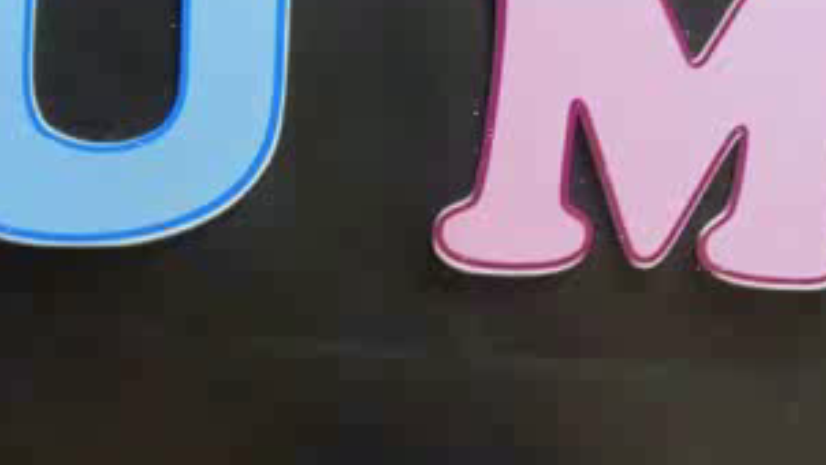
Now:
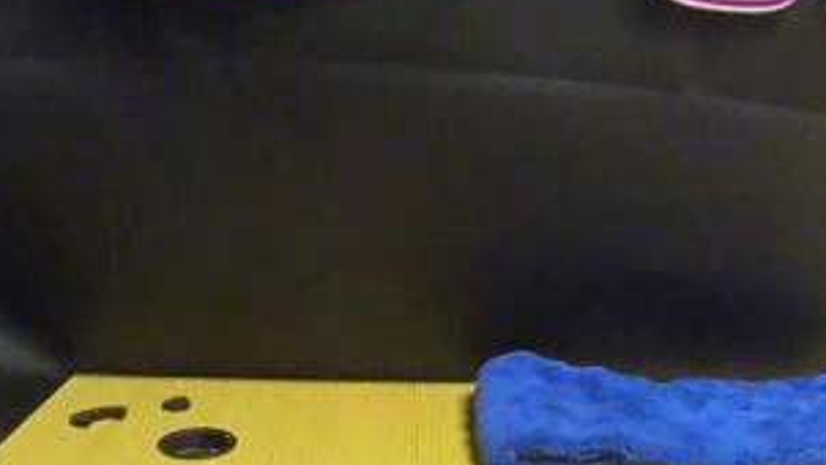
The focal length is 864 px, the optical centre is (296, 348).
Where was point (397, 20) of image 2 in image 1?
[196, 280]
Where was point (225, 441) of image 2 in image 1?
out of view
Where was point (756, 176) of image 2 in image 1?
[540, 411]
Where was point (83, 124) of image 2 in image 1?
out of view
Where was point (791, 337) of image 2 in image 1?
out of view
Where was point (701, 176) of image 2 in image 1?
[484, 413]
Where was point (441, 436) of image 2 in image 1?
out of view
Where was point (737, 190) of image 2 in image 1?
[520, 424]
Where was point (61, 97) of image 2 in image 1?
out of view
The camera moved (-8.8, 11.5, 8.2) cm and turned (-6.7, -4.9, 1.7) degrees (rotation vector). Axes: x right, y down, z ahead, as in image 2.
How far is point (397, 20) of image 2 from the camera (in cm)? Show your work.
In image 1: (196, 280)
Lens distortion: too large to triangulate
Estimated depth ≈ 52.7 cm
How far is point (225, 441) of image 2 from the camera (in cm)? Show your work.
In image 1: out of view, so can't triangulate
Estimated depth ≈ 59.6 cm
